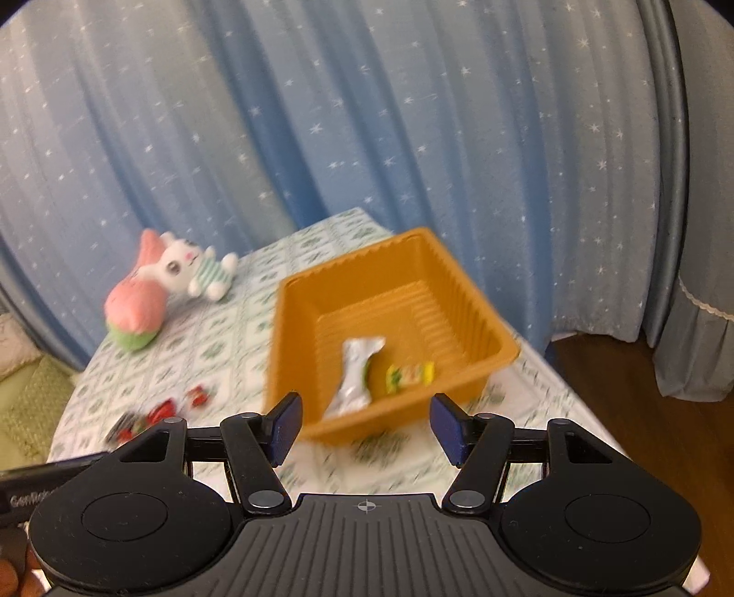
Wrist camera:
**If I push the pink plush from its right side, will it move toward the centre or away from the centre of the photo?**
away from the centre

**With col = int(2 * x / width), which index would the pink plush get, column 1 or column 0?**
column 0

